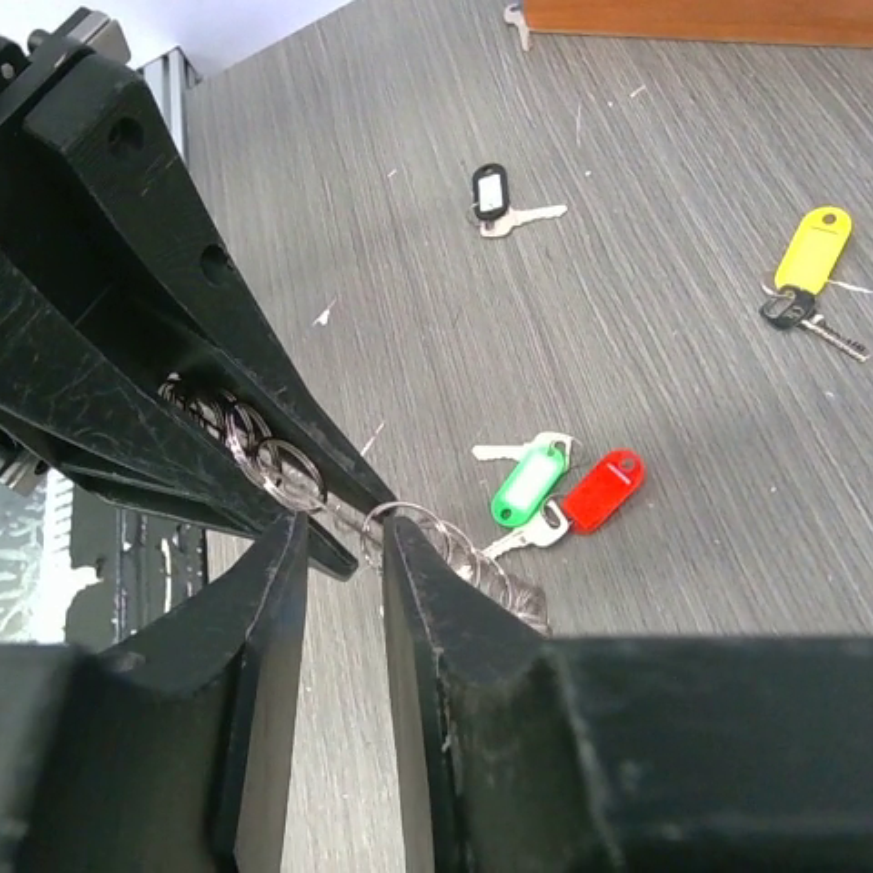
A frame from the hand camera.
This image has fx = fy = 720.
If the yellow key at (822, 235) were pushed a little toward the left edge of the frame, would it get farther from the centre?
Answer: No.
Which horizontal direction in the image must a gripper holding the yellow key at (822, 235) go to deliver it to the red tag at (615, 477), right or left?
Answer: Left.
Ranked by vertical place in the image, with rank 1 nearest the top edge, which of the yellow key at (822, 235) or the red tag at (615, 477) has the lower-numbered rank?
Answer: The yellow key.
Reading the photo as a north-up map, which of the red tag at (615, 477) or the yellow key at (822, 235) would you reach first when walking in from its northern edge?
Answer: The yellow key.
